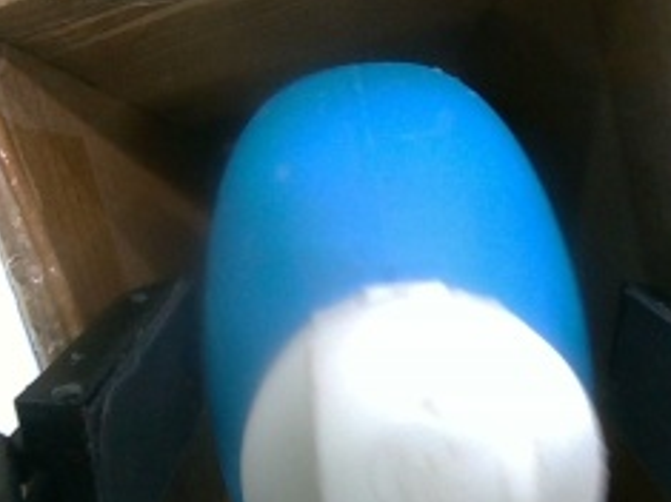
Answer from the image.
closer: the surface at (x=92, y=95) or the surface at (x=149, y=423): The surface at (x=149, y=423).
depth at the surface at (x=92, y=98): 11.6 centimetres.
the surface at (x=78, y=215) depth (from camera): 9.7 centimetres.
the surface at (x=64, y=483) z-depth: 6.3 centimetres.
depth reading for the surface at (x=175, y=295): 8.6 centimetres.
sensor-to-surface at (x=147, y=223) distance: 12.6 centimetres.
